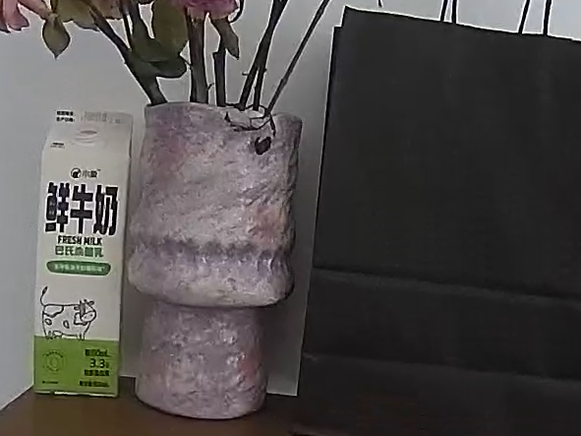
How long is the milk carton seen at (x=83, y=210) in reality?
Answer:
230 mm
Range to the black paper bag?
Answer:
530 mm
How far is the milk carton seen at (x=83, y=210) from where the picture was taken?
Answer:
556 mm
